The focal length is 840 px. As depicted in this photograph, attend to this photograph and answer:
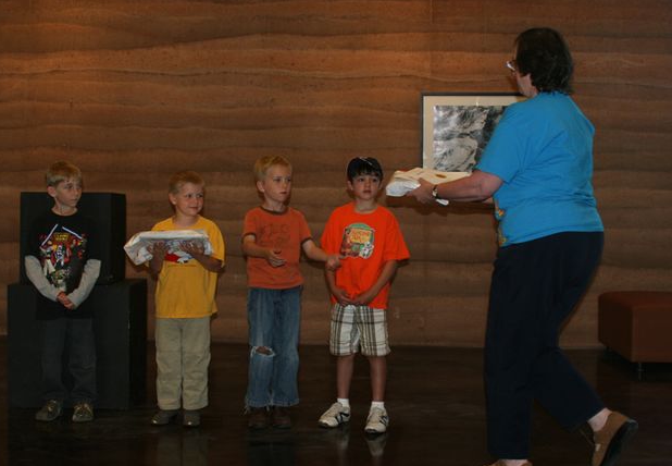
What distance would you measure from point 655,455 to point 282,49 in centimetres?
428

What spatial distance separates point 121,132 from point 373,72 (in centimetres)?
212

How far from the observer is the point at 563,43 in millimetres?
3254

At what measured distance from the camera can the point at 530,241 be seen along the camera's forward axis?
3187mm

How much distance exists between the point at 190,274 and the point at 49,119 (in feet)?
10.8

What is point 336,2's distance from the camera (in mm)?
6771

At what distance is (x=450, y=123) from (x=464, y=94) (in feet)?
0.84

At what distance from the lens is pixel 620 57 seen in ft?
21.8

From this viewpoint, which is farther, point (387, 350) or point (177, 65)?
point (177, 65)

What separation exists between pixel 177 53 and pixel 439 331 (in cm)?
310

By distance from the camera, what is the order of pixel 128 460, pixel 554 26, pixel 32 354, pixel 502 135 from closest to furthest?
pixel 502 135 → pixel 128 460 → pixel 32 354 → pixel 554 26

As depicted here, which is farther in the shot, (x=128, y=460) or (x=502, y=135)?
(x=128, y=460)

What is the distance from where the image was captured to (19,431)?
13.8 feet

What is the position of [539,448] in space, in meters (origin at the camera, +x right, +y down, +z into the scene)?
(0.97, 1.02, 4.02)

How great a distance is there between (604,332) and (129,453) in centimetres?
396

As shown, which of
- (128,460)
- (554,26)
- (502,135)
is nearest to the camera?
(502,135)

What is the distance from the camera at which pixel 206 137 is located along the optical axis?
22.6 feet

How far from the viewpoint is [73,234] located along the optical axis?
14.5 ft

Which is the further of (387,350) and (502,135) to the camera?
(387,350)

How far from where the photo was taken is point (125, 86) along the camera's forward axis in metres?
6.92

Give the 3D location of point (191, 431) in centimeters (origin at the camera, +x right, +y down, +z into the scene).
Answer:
(-72, 99, 423)

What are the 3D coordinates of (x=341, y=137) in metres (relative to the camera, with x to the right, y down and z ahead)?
(0.05, -0.77, 6.81)

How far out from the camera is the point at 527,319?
126 inches
